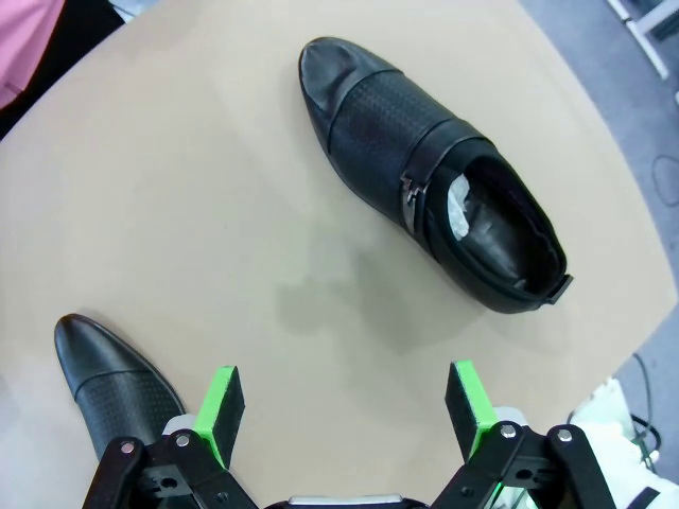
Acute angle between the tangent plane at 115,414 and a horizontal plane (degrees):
15
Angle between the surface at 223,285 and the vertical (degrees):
90
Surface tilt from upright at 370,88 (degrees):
66
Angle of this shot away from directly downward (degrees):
1
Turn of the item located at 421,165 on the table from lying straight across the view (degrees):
50
